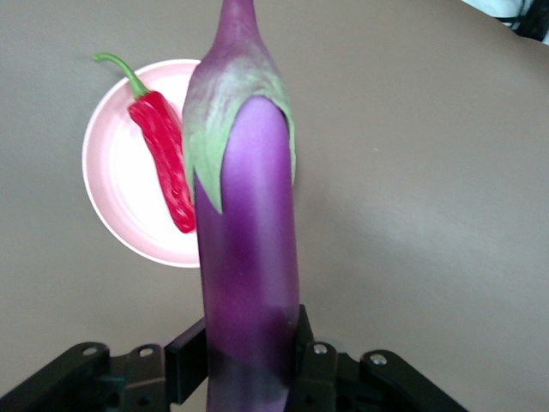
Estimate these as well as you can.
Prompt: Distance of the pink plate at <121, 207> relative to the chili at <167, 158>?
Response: Around 73mm.

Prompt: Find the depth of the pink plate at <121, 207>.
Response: Around 330mm.

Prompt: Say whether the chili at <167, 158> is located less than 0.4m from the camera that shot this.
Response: Yes.

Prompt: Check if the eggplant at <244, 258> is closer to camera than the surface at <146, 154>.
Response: Yes.

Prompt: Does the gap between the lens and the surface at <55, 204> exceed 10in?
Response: Yes.

